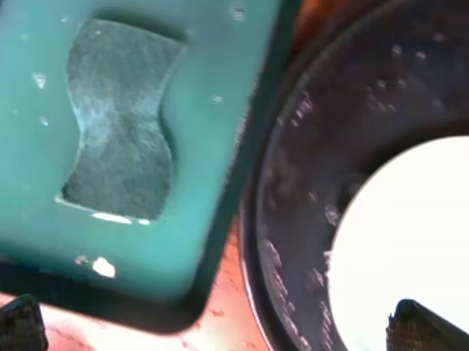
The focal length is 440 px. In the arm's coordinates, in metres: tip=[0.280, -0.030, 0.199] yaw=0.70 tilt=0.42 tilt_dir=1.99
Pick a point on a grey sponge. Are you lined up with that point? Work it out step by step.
Grey sponge: at (124, 117)
Going straight down, the gripper lands at: (176, 198)
Offset right in the picture ≈ -0.034 m
Offset up in the picture ≈ 0.053 m
Picture right, in the arm's axes = (cos(yaw), sin(yaw)) = (cos(0.70), sin(0.70)) = (0.765, 0.644)
Picture up, in the arm's axes = (-sin(yaw), cos(yaw)) = (-0.644, 0.765)
Move = offset right × picture right + offset up × picture up = -0.034 × (0.765, 0.644) + 0.053 × (-0.644, 0.765) = (-0.060, 0.019) m
New position = tip + move = (0.280, -0.030) + (-0.060, 0.019) = (0.220, -0.011) m
Distance to move = √((-0.060)² + 0.019²) = 0.063 m
Lined up (within 0.02 m)? 0.063 ≥ 0.02, so no
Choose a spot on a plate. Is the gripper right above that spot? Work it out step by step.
Plate: at (460, 246)
Going straight down, the gripper lands at: (176, 198)
Offset right in the picture ≈ 0.207 m
Offset up in the picture ≈ -0.036 m
Picture right, in the arm's axes = (cos(yaw), sin(yaw)) = (cos(0.70), sin(0.70)) = (0.765, 0.644)
Picture up, in the arm's axes = (-sin(yaw), cos(yaw)) = (-0.644, 0.765)
Move = offset right × picture right + offset up × picture up = 0.207 × (0.765, 0.644) + (-0.036) × (-0.644, 0.765) = (0.182, 0.106) m
New position = tip + move = (0.280, -0.030) + (0.182, 0.106) = (0.462, 0.076) m
Distance to move = √(0.182² + 0.106²) = 0.211 m
Lined up (within 0.02 m)? 0.211 ≥ 0.02, so no
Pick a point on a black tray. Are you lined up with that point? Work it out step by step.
Black tray: at (431, 49)
Going straight down, the gripper lands at: (176, 198)
Offset right in the picture ≈ 0.176 m
Offset up in the picture ≈ 0.104 m
Picture right, in the arm's axes = (cos(yaw), sin(yaw)) = (cos(0.70), sin(0.70)) = (0.765, 0.644)
Picture up, in the arm's axes = (-sin(yaw), cos(yaw)) = (-0.644, 0.765)
Move = offset right × picture right + offset up × picture up = 0.176 × (0.765, 0.644) + 0.104 × (-0.644, 0.765) = (0.068, 0.193) m
New position = tip + move = (0.280, -0.030) + (0.068, 0.193) = (0.348, 0.163) m
Distance to move = √(0.068² + 0.193²) = 0.205 m
Lined up (within 0.02 m)? 0.205 ≥ 0.02, so no
